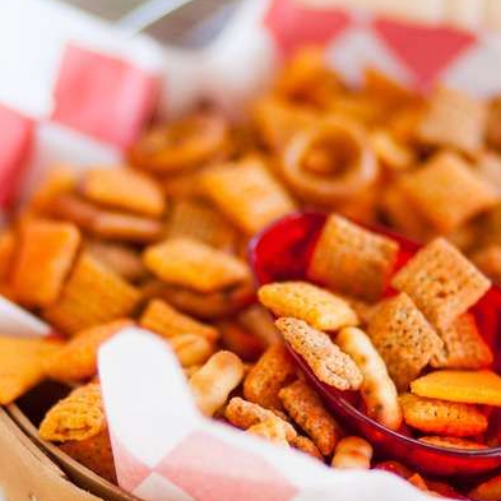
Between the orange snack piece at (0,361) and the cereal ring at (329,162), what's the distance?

133 millimetres

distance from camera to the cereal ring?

540 millimetres

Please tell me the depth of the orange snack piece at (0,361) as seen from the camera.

464 millimetres

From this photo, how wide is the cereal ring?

29 millimetres

